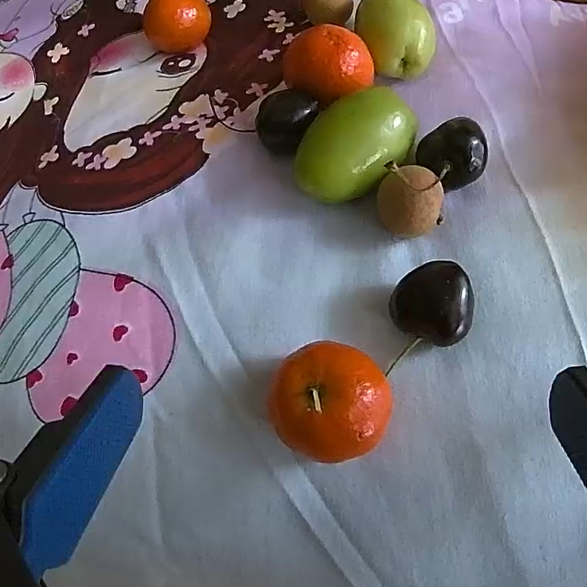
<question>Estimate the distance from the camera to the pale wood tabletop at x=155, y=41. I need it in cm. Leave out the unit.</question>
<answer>Not found.</answer>
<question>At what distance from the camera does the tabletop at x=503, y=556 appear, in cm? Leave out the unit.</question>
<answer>12.5</answer>
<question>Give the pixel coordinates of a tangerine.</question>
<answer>x=329, y=401</answer>
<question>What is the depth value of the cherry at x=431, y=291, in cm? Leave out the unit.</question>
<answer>15.4</answer>
